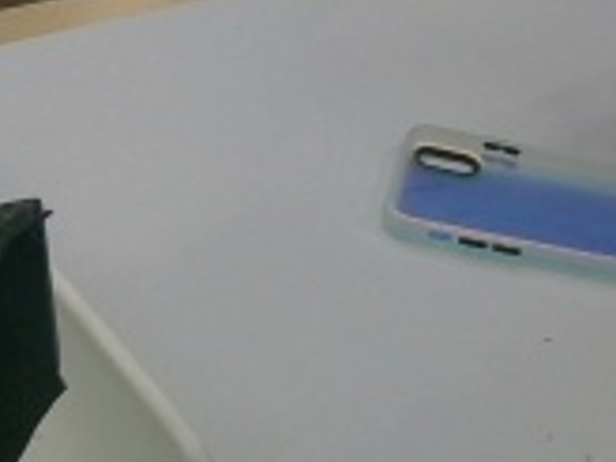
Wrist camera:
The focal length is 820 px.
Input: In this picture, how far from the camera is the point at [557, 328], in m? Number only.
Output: 0.286
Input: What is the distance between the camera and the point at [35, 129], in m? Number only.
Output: 0.369
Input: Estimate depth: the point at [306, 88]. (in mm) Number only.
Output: 419
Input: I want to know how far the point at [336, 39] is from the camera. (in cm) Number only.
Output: 47.1
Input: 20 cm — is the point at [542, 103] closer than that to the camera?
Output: No.
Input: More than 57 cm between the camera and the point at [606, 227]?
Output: No.
